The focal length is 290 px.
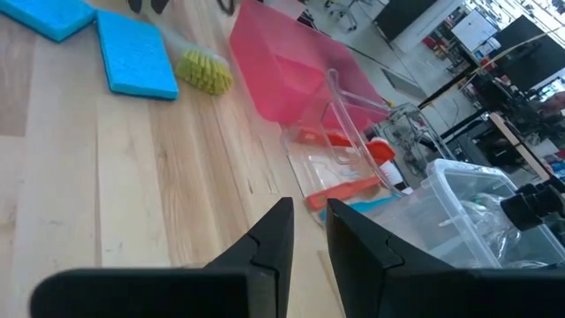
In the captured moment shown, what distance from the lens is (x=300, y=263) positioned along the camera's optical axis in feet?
0.953

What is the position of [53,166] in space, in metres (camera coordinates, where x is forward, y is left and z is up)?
(0.210, 0.169, -0.003)

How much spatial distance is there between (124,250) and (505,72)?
354.3cm

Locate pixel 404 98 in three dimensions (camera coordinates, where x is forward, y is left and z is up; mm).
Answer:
(3986, -1724, 884)

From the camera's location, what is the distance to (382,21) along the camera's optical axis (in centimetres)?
504.1

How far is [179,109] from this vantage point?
31.7 centimetres

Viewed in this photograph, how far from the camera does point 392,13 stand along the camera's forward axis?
4.919 m

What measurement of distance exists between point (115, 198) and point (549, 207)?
0.364 metres

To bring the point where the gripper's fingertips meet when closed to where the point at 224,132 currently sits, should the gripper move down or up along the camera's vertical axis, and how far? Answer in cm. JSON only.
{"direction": "up", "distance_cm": 5.3}

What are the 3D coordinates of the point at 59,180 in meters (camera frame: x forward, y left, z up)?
(0.207, 0.162, -0.014)

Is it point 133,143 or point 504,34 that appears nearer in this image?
point 133,143

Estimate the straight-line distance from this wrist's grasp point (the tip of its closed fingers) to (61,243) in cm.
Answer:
17.7

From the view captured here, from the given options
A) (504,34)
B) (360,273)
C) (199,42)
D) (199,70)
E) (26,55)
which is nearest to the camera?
(360,273)

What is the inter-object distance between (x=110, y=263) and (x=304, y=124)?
248 mm

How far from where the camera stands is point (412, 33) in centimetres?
484.6

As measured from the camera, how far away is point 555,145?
2.562 meters

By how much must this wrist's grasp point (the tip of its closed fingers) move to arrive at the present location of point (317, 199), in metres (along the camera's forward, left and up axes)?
(0.244, -0.034, -0.027)

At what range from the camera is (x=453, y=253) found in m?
0.236

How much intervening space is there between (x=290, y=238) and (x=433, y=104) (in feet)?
14.474

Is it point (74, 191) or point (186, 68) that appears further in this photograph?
point (186, 68)

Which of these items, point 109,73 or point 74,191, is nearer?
point 74,191

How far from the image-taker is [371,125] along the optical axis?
0.502 metres

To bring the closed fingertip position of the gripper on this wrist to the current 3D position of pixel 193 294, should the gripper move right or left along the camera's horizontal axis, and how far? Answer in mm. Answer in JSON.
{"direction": "left", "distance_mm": 22}

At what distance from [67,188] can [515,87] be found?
11.601 ft

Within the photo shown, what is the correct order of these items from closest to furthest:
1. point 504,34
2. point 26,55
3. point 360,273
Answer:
point 360,273, point 26,55, point 504,34

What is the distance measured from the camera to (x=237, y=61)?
1.455 feet

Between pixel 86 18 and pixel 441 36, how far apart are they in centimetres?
525.2
